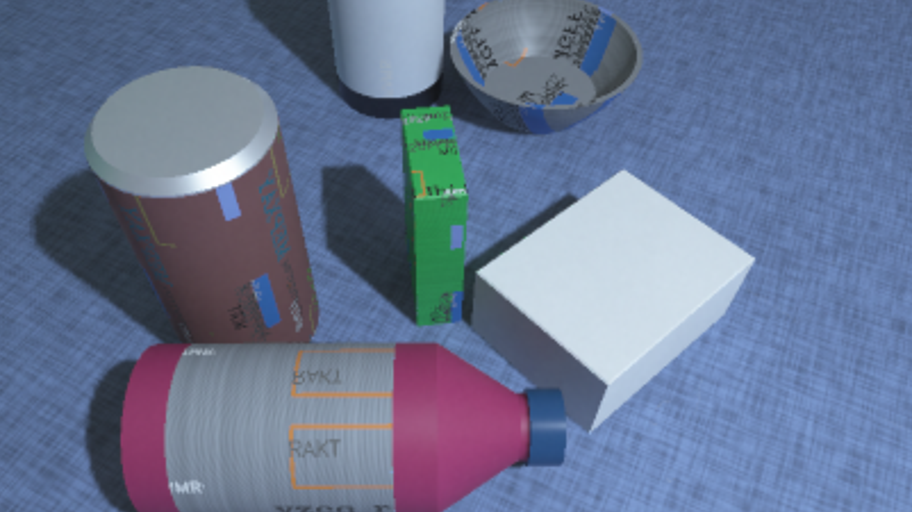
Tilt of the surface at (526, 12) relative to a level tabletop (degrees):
62 degrees
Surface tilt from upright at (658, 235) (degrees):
90 degrees
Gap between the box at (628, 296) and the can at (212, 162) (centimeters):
7 cm
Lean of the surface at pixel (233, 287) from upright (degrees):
0 degrees
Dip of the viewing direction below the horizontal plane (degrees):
49 degrees
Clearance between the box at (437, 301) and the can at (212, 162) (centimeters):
5 cm
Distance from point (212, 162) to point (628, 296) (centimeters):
17 cm
